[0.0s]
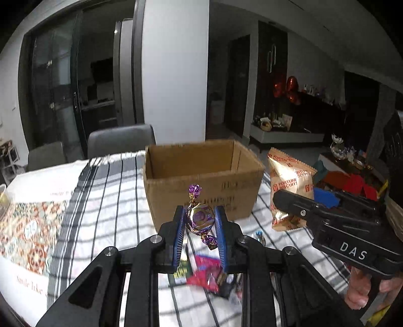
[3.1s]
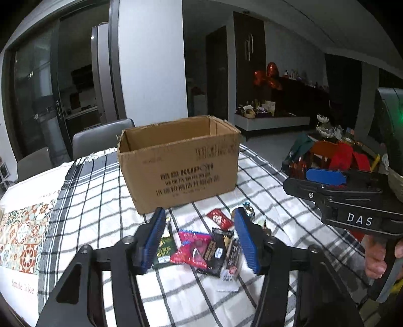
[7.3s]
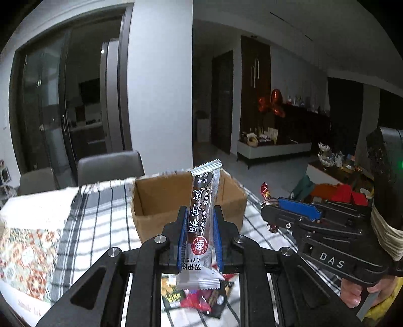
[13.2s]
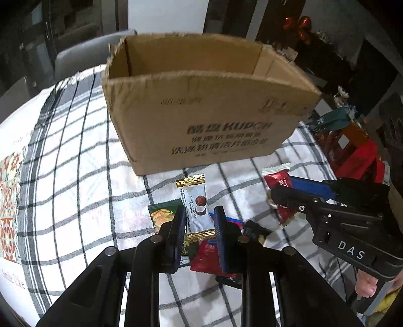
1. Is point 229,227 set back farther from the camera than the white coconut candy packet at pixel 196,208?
Nope
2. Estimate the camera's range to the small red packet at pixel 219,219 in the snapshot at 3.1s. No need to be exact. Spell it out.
Twenty-eight centimetres
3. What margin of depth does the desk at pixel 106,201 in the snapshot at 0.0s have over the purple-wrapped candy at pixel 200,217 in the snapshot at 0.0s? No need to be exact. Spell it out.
Twenty-nine centimetres
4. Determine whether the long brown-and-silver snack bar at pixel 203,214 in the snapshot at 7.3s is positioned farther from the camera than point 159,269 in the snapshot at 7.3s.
Yep
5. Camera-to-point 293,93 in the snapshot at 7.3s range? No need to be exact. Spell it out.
Two hundred fifty-six centimetres
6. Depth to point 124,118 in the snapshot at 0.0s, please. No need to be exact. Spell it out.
One hundred forty-three centimetres
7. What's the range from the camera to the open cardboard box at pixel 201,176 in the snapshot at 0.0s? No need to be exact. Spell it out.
Twenty-six centimetres
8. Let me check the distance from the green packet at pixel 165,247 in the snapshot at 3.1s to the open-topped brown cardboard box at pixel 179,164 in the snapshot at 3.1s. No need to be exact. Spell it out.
Fifteen centimetres
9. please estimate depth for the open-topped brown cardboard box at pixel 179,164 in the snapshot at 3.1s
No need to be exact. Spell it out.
Twenty-seven centimetres
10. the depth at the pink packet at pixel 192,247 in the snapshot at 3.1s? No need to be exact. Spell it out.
Twenty-two centimetres
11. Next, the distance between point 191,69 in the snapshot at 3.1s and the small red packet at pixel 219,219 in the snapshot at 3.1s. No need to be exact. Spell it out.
Three hundred eighty-six centimetres
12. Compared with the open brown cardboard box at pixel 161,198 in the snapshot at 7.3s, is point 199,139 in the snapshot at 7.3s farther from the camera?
Yep
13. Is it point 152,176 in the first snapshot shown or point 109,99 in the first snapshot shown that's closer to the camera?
Point 152,176 in the first snapshot shown
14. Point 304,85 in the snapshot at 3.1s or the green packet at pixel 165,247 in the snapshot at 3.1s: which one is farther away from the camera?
Point 304,85 in the snapshot at 3.1s
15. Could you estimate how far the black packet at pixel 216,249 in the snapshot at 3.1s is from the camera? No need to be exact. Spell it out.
Twenty-four centimetres
